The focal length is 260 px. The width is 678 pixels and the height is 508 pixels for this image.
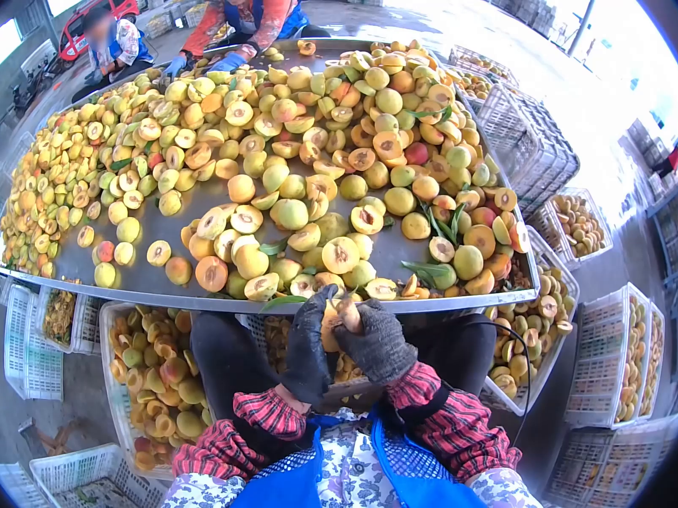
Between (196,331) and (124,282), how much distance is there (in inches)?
10.66

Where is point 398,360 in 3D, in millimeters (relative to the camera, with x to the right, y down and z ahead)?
(72, 127, 288)

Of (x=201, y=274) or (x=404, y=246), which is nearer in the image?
(x=201, y=274)

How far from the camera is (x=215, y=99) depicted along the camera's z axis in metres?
0.520

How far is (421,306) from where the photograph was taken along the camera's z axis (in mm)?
427

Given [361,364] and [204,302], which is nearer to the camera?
[361,364]

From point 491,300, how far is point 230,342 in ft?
1.539

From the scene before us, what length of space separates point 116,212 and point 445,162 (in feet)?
2.711

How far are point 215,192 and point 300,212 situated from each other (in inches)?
10.71

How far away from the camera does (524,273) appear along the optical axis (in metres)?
0.495

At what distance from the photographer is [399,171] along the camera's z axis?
54.0 cm

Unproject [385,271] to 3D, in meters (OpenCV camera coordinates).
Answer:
(0.090, 0.035, 0.501)

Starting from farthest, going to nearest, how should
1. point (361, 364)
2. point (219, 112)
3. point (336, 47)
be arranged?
point (336, 47)
point (219, 112)
point (361, 364)

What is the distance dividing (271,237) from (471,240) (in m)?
0.421

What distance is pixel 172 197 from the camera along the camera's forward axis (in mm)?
504

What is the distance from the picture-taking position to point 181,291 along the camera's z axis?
45.2 cm

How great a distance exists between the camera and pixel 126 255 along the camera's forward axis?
454 millimetres

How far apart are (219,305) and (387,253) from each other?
1.094ft

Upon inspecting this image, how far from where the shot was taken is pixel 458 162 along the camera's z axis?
53.8 centimetres

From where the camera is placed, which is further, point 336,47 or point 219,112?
point 336,47

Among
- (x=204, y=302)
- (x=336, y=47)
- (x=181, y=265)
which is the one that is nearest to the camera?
(x=204, y=302)

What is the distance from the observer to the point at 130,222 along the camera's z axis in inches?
18.70

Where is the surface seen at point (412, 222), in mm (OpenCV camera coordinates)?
(149, -62, 513)
